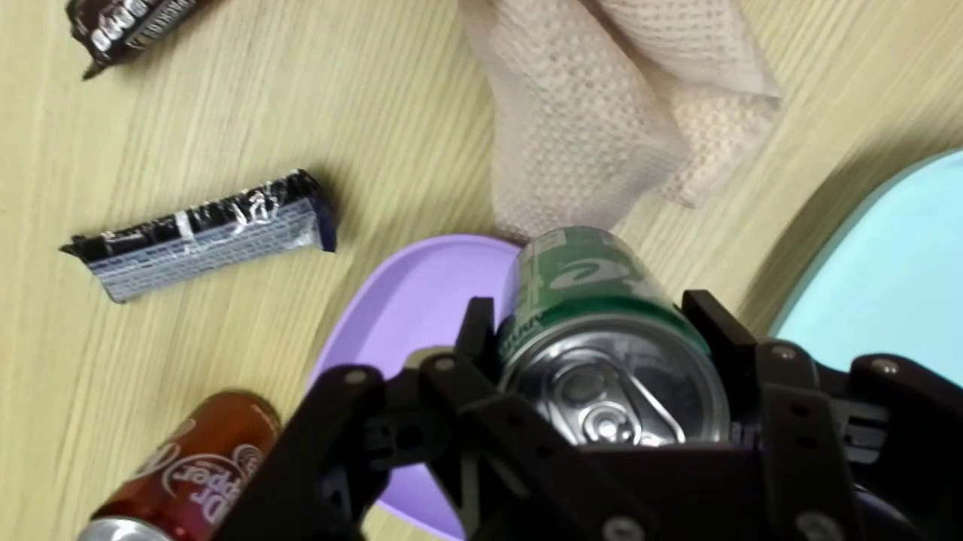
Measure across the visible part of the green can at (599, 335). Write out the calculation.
Real size ≈ 4.9 cm
Opposite edges: (499, 335), (700, 335)
Size in pixels = 700 - 499 = 201 px
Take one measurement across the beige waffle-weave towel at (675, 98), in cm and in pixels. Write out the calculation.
Real size ≈ 11.2 cm
Opposite edges: (495, 118), (778, 88)
Size in pixels = √((778 - 495)² + (118 - 88)²) = 285 px
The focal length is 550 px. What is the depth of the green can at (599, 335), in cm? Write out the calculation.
Depth = focal length · real size / size in pixels = 550 · 4.9 / 201 = 13.4 cm
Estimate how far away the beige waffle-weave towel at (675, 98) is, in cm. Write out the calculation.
Depth = focal length · real size / size in pixels = 550 · 11.2 / 285 = 21.6 cm
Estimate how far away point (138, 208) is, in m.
0.309
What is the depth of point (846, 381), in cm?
12.3
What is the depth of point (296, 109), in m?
0.283
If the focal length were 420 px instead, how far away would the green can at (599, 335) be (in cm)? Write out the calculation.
Depth = focal length · real size / size in pixels = 420 · 4.9 / 201 = 10.2 cm
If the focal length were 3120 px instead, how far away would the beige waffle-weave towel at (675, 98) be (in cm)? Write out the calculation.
Depth = focal length · real size / size in pixels = 3120 · 11.2 / 285 = 122.6 cm
